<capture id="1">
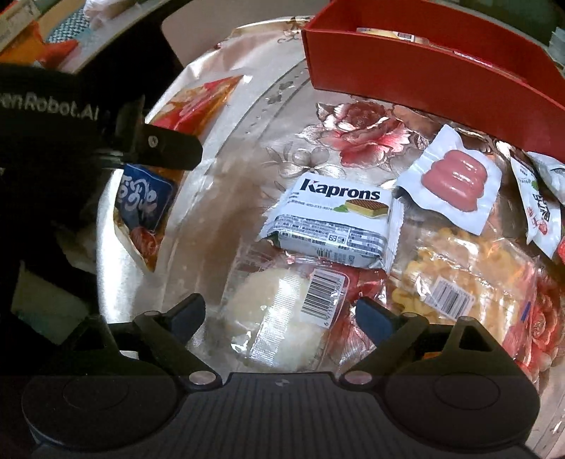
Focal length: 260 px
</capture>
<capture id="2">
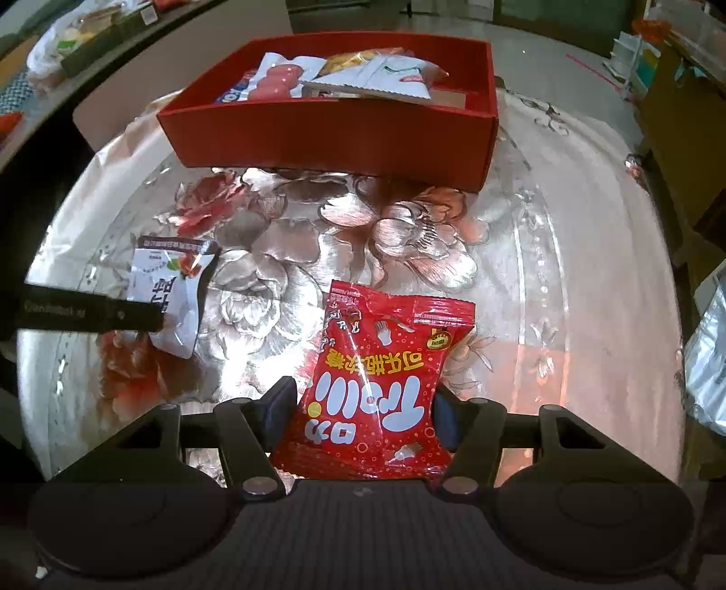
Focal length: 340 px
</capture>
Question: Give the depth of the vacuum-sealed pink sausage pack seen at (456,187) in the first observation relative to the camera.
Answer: 15.2 cm

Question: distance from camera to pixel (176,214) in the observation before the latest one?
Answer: 20.7 cm

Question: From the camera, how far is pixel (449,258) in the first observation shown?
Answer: 14.7 cm

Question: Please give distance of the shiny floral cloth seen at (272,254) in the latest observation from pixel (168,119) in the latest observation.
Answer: 17.0 cm

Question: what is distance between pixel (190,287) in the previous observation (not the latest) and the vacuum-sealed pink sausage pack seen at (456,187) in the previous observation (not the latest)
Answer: 20.1 cm

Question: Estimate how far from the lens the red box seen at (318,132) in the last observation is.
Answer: 21.9 cm

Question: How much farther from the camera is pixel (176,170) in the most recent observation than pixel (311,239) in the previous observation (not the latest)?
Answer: 14.3 cm

